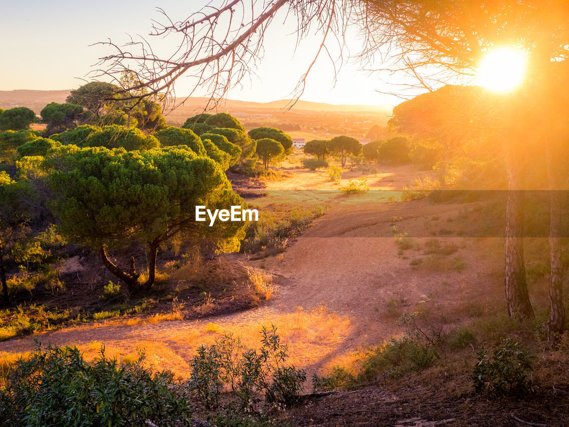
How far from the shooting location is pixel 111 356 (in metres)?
7.06

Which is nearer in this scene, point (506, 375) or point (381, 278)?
point (506, 375)

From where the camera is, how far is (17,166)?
58.6 feet

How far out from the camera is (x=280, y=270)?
16.1 m

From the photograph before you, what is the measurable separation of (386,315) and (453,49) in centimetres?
735

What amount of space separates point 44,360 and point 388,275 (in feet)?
38.8

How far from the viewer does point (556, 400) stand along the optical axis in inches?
135

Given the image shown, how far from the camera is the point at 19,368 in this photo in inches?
156

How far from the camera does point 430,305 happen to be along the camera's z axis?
1037 cm

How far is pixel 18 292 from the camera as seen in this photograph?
13640 mm

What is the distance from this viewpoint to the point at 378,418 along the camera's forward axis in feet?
12.5

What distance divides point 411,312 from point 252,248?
10.3 meters

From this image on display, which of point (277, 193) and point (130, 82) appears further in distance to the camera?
point (277, 193)

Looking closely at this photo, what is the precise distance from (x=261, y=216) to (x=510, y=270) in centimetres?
1713

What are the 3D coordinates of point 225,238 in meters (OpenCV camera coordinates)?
(-2.27, 0.94, 13.75)

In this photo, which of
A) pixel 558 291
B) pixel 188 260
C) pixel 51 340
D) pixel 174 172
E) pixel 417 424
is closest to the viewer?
pixel 417 424

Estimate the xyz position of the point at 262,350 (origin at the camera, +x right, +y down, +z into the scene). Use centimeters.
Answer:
(-30, 187, 492)

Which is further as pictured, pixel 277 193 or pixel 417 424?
pixel 277 193

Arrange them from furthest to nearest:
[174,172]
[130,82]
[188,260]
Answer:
[188,260], [174,172], [130,82]

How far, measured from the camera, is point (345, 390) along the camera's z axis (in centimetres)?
548

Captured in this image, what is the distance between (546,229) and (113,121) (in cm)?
1421

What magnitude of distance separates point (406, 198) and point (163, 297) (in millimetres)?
17417

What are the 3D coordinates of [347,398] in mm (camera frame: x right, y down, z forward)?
(840, 2492, 4861)
